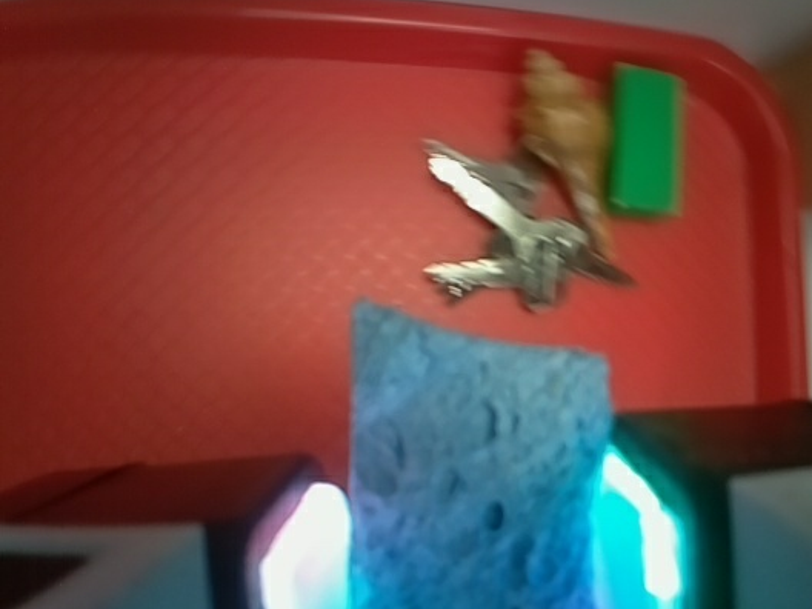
how long is the small green block seen at (648, 126) actually, not in the image
A rough figure will do. I'd guess 0.06 meters.
What distance separates the small green block seen at (648, 126) from the camera? A rough figure will do. Somewhere near 0.20 meters.
